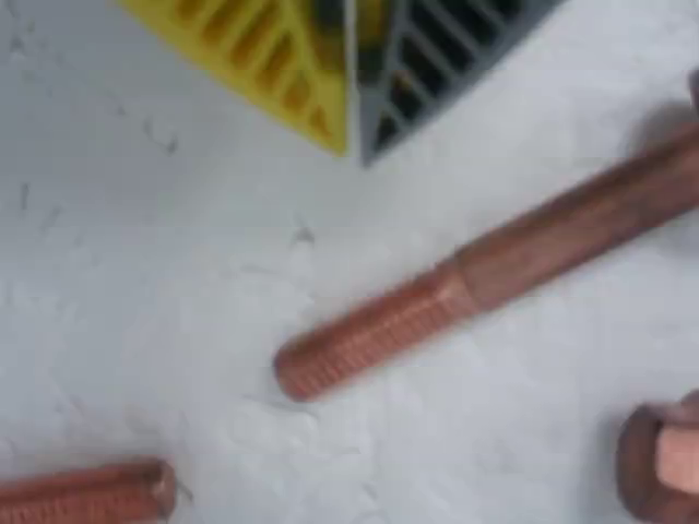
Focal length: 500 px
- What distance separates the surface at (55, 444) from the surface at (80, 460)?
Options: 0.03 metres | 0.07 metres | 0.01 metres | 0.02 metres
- 0.01 metres
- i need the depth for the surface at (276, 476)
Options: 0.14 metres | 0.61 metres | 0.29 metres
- 0.14 metres
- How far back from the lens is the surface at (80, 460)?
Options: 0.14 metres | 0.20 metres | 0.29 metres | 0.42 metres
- 0.14 metres
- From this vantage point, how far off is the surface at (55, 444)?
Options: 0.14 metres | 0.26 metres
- 0.14 metres
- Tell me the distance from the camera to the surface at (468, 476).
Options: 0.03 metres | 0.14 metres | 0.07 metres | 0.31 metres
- 0.14 metres
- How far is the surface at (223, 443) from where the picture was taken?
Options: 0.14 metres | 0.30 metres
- 0.14 metres
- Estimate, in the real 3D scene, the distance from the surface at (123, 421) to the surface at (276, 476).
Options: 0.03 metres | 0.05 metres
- 0.05 metres
